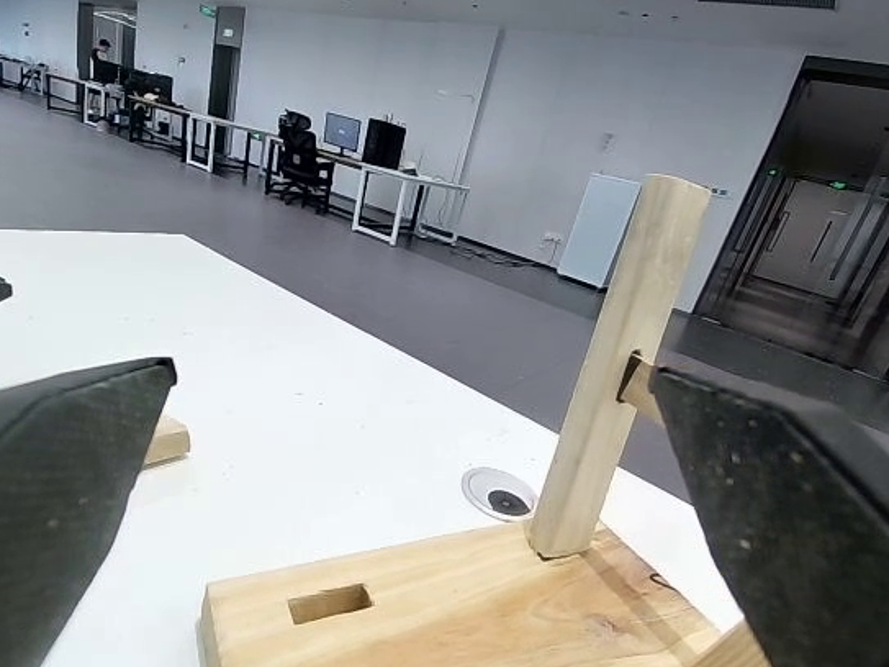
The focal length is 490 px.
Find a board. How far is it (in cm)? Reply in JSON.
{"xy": [454, 623], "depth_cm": 21.9}
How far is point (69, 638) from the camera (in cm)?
19.3
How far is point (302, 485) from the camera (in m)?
0.31
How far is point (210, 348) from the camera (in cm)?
45.4
